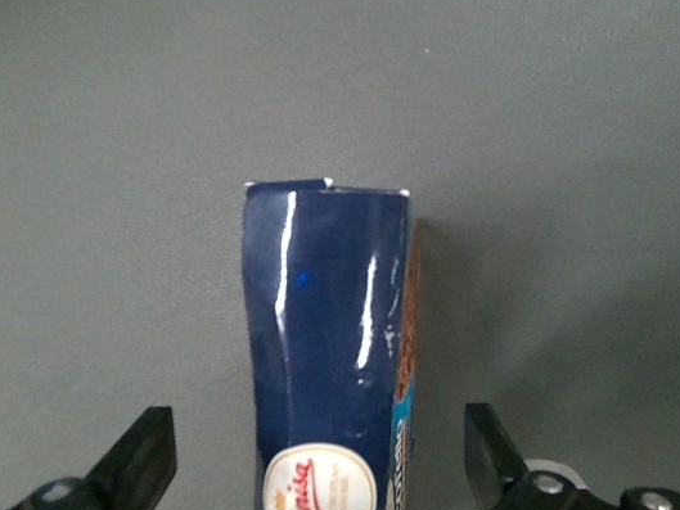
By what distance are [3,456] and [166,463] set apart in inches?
6.33

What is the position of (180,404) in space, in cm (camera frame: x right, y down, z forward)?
(-7.7, 7.2, 24.5)

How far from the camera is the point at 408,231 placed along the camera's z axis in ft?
0.438

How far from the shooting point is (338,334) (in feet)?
0.415

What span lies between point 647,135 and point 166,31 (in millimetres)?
239

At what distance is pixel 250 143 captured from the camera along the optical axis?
0.245m

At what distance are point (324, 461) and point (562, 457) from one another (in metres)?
0.159

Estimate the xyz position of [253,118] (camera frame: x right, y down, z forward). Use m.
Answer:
(-0.042, -0.067, 0.245)

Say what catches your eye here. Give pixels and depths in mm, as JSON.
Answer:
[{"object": "cookie box", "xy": [329, 342], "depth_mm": 126}]

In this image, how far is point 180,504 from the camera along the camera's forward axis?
0.245 meters

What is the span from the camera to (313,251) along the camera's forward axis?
0.127m

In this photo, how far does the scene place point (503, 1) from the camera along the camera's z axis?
0.769 feet

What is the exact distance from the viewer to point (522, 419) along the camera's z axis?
0.233 metres

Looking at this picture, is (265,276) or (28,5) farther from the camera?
(28,5)

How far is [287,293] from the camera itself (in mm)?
127

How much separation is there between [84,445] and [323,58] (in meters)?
0.223

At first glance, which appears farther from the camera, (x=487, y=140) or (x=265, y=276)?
(x=487, y=140)
